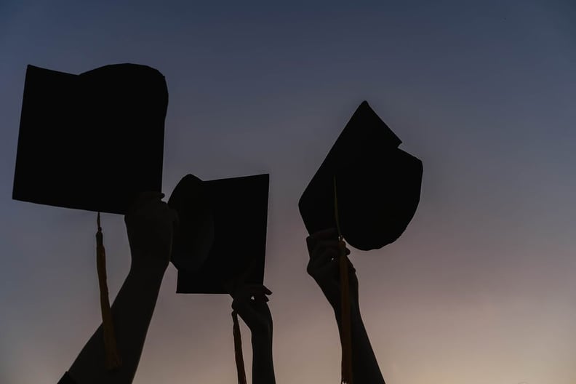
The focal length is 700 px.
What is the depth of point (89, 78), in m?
1.39
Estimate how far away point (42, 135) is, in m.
1.35
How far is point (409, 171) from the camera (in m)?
1.48
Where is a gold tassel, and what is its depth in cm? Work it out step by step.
Pixel: (105, 304)
Edges: (99, 212), (112, 368)
Apparent size = √((112 - 99)² + (368 - 212)²) = 157 px
Real size ≈ 23.0 cm
Depth = focal length · real size / apparent size = 700 · 23.0 / 157 = 102.5 cm
